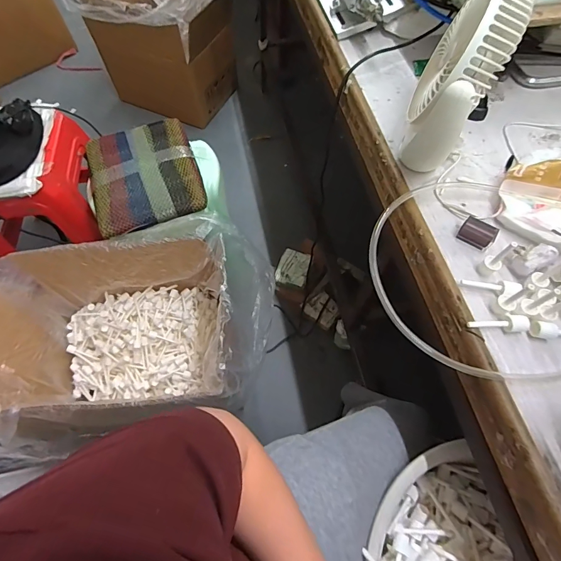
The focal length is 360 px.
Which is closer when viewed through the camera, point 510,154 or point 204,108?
point 510,154

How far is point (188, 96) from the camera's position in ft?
4.68

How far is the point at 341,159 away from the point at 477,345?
601 millimetres

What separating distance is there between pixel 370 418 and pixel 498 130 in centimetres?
49.3

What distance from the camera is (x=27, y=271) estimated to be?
0.82 meters

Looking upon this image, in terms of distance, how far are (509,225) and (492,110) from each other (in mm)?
235

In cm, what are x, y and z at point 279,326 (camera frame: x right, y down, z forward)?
(-0.4, 14.0, 116.6)

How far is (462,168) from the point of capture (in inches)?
20.84

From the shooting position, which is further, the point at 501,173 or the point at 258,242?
the point at 258,242

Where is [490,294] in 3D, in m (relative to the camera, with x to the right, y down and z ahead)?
(0.251, 0.014, 0.446)

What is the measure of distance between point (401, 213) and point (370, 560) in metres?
0.44

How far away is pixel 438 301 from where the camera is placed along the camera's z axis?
0.46m

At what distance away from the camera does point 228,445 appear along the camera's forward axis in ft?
0.97

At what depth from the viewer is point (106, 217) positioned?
781mm

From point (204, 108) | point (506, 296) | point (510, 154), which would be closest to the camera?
point (506, 296)

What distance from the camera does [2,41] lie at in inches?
60.84

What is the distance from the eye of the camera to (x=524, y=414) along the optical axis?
394 mm

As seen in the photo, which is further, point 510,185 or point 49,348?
point 49,348

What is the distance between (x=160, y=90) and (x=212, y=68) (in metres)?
0.28

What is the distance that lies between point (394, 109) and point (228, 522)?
0.59m

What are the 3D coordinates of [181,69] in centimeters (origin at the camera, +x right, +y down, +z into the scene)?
(-38.9, -82.6, 133.0)

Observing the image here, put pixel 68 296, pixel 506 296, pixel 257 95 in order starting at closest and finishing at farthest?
pixel 506 296 → pixel 68 296 → pixel 257 95

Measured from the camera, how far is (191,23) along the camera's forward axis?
1146mm
